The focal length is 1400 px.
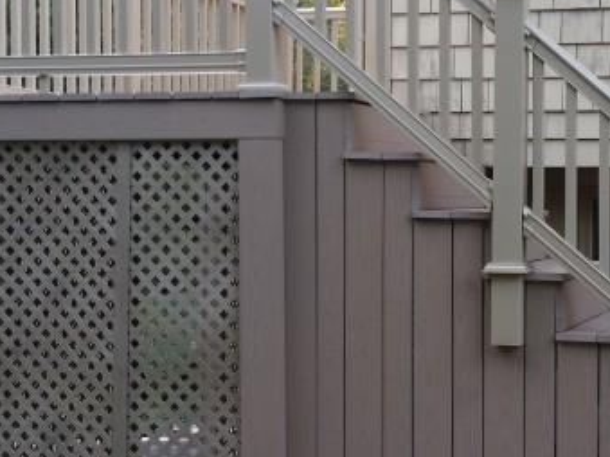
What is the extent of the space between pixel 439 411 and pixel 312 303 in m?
0.56

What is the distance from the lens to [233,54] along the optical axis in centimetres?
475

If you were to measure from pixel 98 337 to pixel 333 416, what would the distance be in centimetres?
84

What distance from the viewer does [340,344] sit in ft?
15.5

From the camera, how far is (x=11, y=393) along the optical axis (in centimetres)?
493

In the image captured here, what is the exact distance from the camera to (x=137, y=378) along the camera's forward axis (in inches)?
189

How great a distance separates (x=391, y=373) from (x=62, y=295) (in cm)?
116

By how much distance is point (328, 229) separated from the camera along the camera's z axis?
4720mm

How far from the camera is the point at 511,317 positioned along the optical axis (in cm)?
448

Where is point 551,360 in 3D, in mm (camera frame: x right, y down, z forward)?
(799, 429, 4502)

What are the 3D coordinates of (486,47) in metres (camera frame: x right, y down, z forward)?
(0.78, -0.78, 5.97)

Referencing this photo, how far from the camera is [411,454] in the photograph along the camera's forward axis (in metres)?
4.66

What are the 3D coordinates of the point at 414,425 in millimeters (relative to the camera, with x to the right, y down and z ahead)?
(365, 653, 4649)

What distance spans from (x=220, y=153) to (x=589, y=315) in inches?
54.0

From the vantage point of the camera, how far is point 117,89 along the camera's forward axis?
748cm

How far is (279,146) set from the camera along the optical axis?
15.3 feet

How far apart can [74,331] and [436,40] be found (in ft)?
7.79

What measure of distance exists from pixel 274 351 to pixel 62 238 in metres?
0.85
